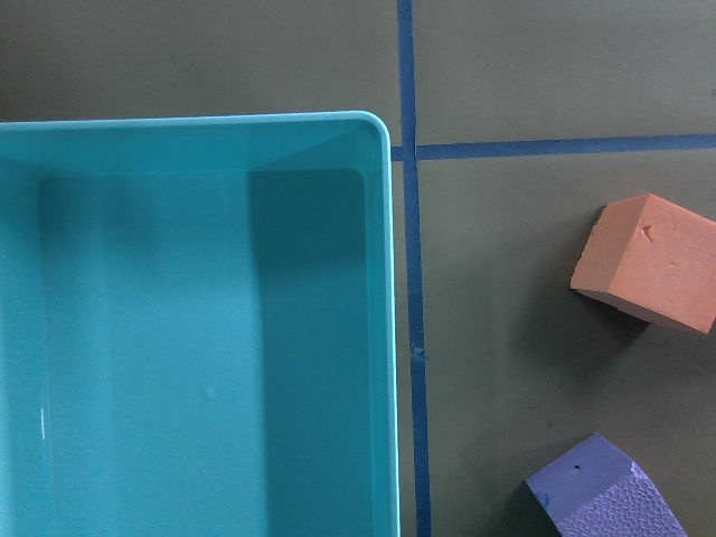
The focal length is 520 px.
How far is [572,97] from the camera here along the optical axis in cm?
35.1

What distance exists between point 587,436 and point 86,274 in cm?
36.1

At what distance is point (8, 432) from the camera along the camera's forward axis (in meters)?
0.327

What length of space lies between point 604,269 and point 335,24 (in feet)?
0.772

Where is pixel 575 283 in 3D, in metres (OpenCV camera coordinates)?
(0.143, 0.008, 0.344)

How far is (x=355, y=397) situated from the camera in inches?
14.03

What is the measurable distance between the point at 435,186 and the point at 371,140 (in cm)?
9.2

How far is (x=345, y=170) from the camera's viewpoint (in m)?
0.351

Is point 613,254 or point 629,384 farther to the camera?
point 629,384

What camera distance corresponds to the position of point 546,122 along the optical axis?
0.351 meters

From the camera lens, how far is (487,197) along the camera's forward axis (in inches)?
13.90

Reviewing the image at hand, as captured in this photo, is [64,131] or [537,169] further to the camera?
[537,169]

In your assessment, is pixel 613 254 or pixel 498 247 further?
pixel 498 247

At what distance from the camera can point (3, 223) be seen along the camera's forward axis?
32.5 centimetres

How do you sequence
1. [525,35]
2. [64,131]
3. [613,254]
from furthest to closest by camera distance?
[525,35] → [613,254] → [64,131]

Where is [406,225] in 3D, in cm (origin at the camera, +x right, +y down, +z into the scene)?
(3.3, -3.1, 35.4)

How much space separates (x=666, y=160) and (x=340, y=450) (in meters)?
0.296

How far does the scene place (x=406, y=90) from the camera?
35.1cm

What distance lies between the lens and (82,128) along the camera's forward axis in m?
0.251

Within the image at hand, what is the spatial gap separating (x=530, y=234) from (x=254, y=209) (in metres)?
0.188

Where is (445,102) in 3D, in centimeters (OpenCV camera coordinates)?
(5.9, -11.4, 35.1)

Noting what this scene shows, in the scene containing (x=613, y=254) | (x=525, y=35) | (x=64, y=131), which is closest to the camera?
(x=64, y=131)

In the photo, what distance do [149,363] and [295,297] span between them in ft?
0.361
